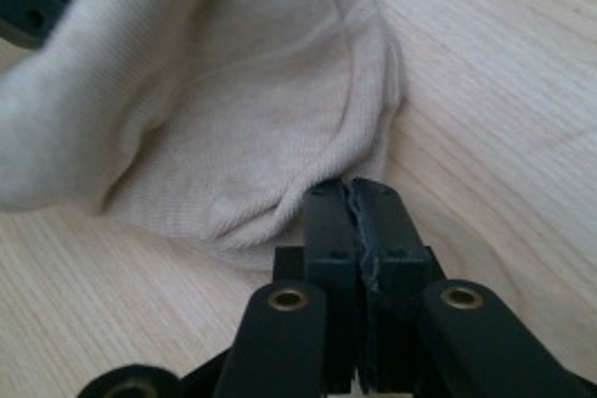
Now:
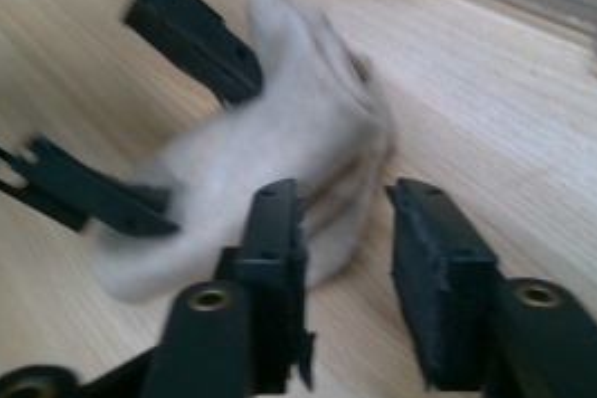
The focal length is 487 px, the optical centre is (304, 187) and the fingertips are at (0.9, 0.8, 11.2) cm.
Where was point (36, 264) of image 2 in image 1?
out of view
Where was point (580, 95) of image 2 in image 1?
out of view
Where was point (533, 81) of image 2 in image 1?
[577, 22]
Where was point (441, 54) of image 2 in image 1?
out of view
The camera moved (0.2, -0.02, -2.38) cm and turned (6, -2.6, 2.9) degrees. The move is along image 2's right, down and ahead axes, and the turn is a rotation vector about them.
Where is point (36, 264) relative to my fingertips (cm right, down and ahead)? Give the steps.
In image 1: out of view, so can't triangulate
Estimated depth: about 17.3 cm
Right of the camera = (x - centre x) * depth / focal length = (36 - 304) * 17.3 / 487 = -9.5 cm
Down from the camera = (y - centre y) * depth / focal length = (264 - 187) * 17.3 / 487 = 2.7 cm
Offset = (right, down, depth) - fingertips = (-9.5, 2.7, 17.3) - (0.9, 0.8, 11.2) = (-10.4, 1.9, 6.1) cm
Would closing now pinch that exact spot? no
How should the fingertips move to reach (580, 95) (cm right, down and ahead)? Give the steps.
In image 1: out of view, so can't triangulate
Estimated depth: about 13.1 cm
Right of the camera = (x - centre x) * depth / focal length = (580 - 304) * 13.1 / 487 = 7.4 cm
Down from the camera = (y - centre y) * depth / focal length = (95 - 187) * 13.1 / 487 = -2.5 cm
Offset = (right, down, depth) - fingertips = (7.4, -2.5, 13.1) - (0.9, 0.8, 11.2) = (6.5, -3.3, 1.9) cm
Would closing now pinch that exact spot? no
